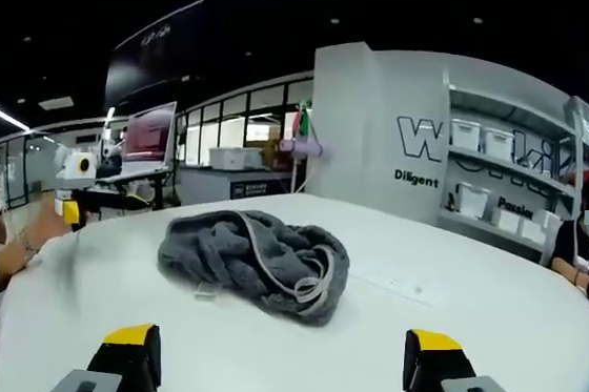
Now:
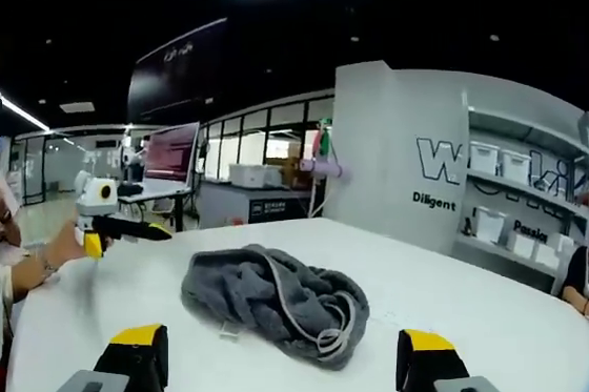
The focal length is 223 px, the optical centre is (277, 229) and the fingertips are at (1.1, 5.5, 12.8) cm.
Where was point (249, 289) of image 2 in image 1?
[222, 243]
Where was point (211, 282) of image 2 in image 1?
[187, 243]
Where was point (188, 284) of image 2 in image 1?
[164, 248]
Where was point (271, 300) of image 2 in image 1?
[246, 255]
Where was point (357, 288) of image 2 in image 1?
[335, 240]
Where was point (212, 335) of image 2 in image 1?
[188, 296]
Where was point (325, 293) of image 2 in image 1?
[303, 249]
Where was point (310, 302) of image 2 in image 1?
[287, 256]
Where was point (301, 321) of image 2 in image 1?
[277, 273]
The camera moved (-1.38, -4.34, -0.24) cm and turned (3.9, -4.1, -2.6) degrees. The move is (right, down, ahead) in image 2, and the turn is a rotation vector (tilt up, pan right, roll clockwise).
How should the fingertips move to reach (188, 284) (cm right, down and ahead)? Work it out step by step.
Match in image 1: (164, 248)
Lens distortion: too large to triangulate
Depth by eye ≈ 32.1 cm
Right of the camera ≈ -13.9 cm
Down from the camera ≈ 8.5 cm
Offset = (right, down, depth) - fingertips = (-13.9, 8.5, 32.1) - (1.1, 5.5, 12.8) = (-15.0, 3.0, 19.3) cm
Between the fingers? no
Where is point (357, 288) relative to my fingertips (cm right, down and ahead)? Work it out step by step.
Match in image 1: (335, 240)
Lens distortion: too large to triangulate
Depth by eye ≈ 29.0 cm
Right of the camera ≈ 11.1 cm
Down from the camera ≈ 8.2 cm
Offset = (right, down, depth) - fingertips = (11.1, 8.2, 29.0) - (1.1, 5.5, 12.8) = (10.0, 2.7, 16.2) cm
Between the fingers? no
